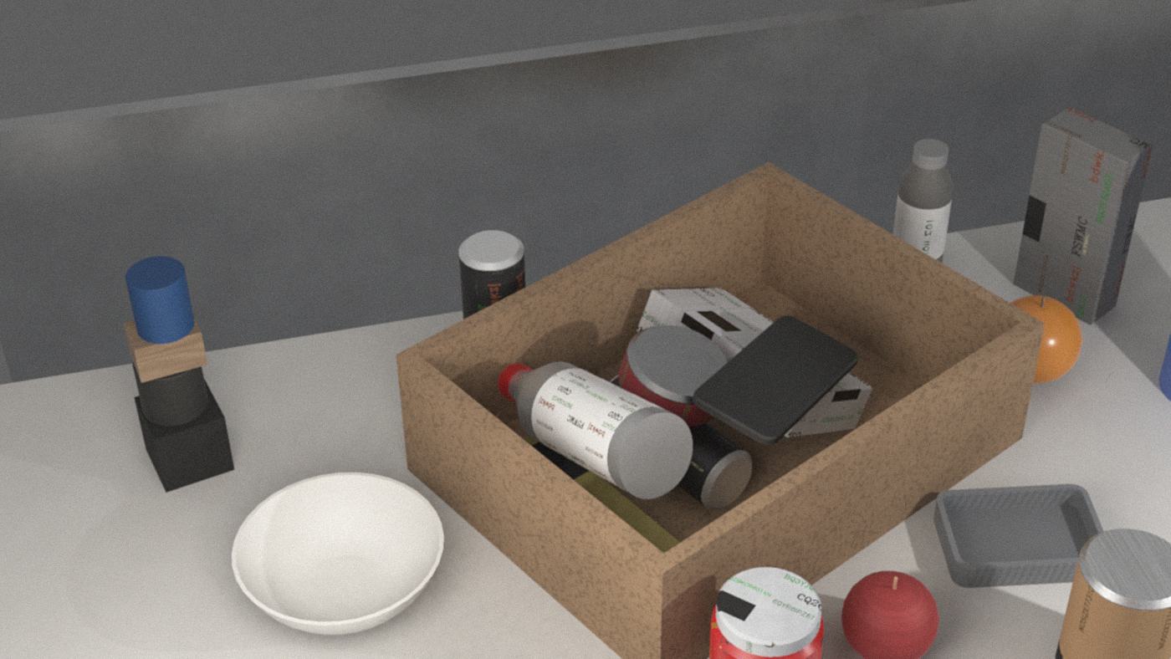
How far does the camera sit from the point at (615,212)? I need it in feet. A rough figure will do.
6 feet

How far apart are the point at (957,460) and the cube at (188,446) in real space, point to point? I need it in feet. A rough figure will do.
2 feet

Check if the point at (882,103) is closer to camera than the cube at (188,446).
No

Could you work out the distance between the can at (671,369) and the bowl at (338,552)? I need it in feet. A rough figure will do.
1 foot

